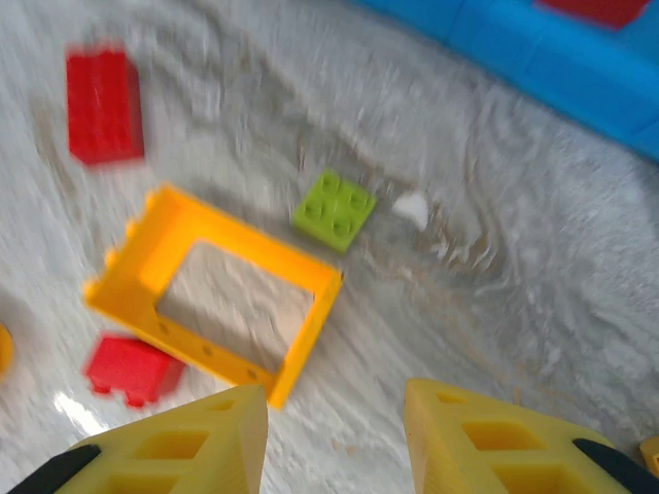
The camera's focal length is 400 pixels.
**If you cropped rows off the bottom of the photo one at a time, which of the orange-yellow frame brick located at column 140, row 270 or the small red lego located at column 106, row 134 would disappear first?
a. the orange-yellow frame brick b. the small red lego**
a. the orange-yellow frame brick

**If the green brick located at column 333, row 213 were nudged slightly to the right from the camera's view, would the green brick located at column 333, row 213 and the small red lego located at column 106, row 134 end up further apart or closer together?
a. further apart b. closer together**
a. further apart

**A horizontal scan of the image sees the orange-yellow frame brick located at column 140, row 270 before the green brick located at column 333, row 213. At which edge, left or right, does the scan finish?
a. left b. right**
b. right

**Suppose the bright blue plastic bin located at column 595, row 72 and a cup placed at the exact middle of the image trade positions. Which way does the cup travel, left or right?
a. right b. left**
a. right

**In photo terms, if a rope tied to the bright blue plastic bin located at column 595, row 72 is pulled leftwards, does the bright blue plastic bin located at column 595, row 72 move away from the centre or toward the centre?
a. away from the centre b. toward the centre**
b. toward the centre

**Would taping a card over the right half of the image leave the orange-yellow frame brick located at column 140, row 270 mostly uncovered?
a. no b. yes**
b. yes

